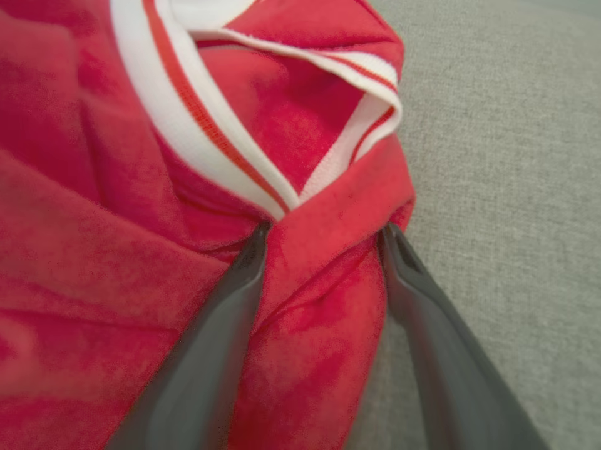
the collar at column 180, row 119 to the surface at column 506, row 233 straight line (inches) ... 4.1
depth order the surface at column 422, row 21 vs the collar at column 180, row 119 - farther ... surface at column 422, row 21
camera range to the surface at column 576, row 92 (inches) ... 5.0
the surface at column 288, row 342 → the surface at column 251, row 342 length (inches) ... 0.4
